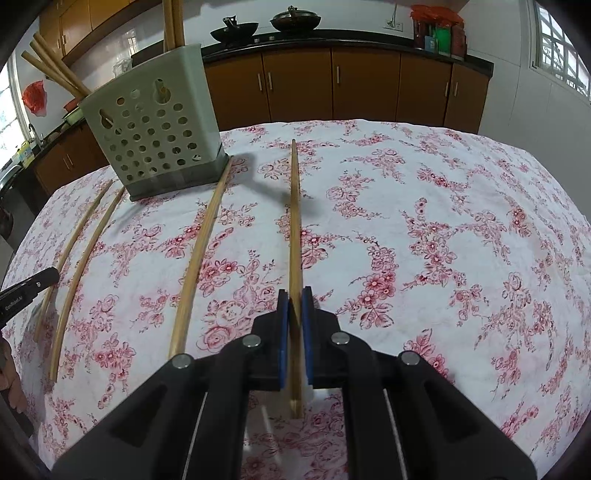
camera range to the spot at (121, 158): 18.1 centimeters.
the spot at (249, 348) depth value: 7.1 centimeters.
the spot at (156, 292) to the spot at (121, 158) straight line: 15.9 centimeters.
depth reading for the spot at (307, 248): 15.7 centimeters.
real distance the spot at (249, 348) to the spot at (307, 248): 9.6 centimeters.
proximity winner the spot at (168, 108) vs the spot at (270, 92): The spot at (168, 108).
